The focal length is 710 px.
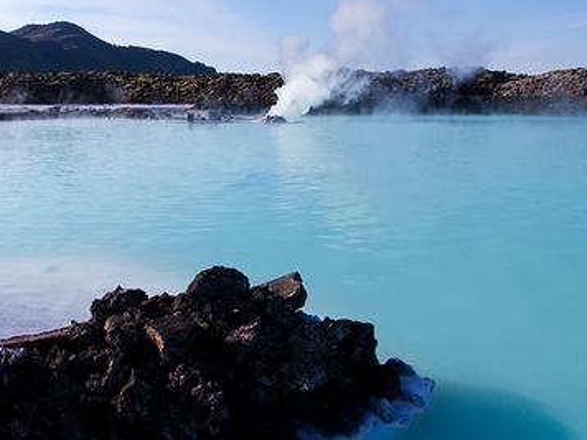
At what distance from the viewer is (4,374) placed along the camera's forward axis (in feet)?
11.9

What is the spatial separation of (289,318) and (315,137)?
20.7 meters

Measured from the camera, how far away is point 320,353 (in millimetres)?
4524

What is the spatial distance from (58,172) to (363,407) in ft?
42.3

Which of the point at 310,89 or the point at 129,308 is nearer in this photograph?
the point at 129,308

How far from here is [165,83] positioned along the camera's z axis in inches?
1923

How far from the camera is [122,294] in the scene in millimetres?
5092

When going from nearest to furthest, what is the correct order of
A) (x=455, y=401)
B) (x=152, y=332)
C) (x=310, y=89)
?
(x=152, y=332) → (x=455, y=401) → (x=310, y=89)

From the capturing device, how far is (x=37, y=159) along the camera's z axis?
18.4m

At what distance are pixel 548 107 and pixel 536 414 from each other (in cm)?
3463

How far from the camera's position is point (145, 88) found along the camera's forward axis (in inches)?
1840

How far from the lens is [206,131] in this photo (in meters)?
27.0

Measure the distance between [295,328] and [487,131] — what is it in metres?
25.1

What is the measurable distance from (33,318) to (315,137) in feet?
64.3

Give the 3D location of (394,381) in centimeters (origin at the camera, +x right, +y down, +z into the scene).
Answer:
(71, 116, 519)

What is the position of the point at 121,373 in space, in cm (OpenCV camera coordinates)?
(-102, 91, 408)

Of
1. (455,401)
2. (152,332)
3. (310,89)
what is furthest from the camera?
(310,89)

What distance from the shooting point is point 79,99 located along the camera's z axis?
45.1 meters

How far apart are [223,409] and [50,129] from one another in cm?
2556

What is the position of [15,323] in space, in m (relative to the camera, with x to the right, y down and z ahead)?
(-2.48, 0.93, 6.02)

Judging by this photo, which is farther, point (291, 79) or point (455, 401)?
point (291, 79)

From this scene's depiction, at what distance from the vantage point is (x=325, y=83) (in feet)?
124

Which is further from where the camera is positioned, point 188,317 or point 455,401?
point 455,401
